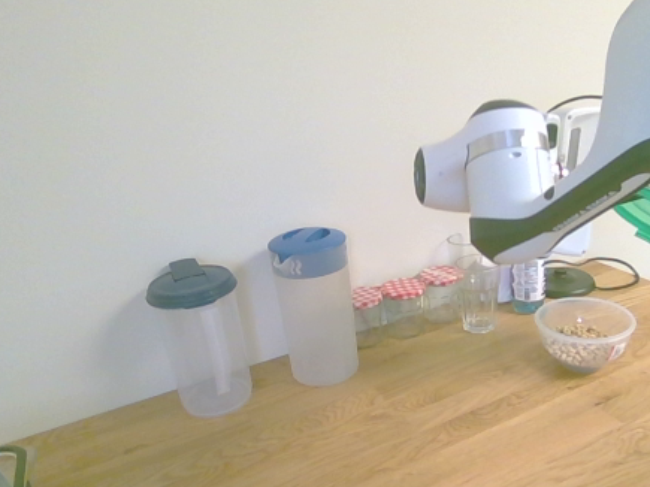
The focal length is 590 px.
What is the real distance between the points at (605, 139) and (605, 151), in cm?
1.0
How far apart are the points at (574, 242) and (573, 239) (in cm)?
0.5
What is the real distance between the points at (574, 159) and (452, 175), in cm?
19.3
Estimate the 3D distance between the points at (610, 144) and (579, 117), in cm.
27.5
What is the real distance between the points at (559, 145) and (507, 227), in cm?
20.2
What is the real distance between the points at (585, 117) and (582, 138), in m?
0.03
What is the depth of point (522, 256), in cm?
63.9
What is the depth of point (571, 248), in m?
0.82
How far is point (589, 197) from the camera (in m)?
0.54
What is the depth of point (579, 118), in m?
0.76
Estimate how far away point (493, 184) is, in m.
0.63
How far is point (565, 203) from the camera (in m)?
0.56
